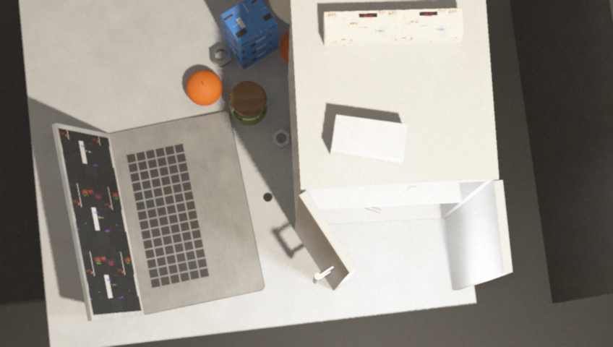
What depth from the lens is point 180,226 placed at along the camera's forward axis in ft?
8.296

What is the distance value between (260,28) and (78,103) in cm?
42.3

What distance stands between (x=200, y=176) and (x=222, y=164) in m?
0.048

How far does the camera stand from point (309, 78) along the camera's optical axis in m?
1.986

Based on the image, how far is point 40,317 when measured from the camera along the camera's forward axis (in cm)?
314.1

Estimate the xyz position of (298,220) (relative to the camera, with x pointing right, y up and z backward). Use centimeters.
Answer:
(-1.4, -8.1, -228.1)

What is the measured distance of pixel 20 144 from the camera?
3.197 metres

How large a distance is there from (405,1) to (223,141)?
0.663m

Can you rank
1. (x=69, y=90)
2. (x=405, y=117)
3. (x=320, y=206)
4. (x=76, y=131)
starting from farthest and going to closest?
(x=69, y=90) > (x=76, y=131) > (x=320, y=206) > (x=405, y=117)

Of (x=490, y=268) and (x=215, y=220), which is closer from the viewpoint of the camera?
(x=490, y=268)

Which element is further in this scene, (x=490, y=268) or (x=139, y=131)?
(x=139, y=131)

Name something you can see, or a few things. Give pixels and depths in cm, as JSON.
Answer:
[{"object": "jar", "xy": [248, 103], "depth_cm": 247.4}, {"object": "box", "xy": [392, 27], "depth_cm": 195.7}]

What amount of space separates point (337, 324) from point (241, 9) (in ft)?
3.365

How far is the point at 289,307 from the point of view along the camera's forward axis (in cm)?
252.4

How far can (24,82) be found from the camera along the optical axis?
3.218 meters

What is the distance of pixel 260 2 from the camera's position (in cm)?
240.0

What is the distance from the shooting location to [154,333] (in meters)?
2.512

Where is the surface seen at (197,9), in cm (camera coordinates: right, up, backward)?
(-21.6, 32.6, -260.0)
